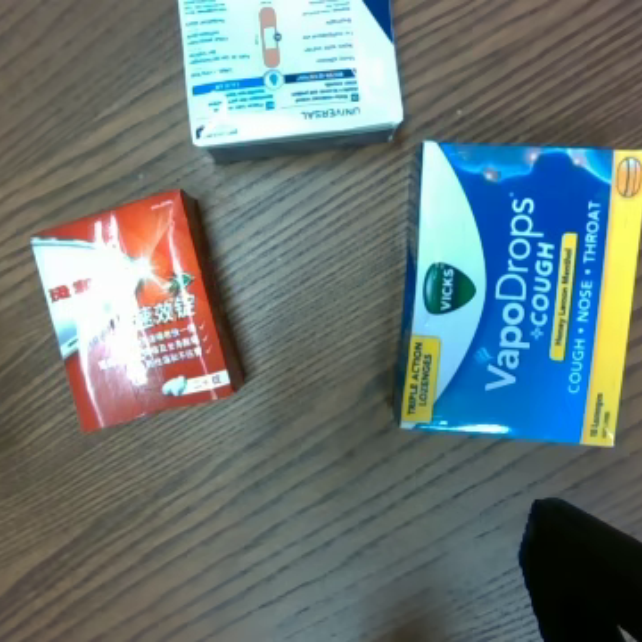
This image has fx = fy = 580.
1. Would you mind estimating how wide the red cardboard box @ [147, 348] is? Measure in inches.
About 2.8 in across.
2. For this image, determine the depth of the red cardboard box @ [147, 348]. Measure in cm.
It's 23.8 cm away.
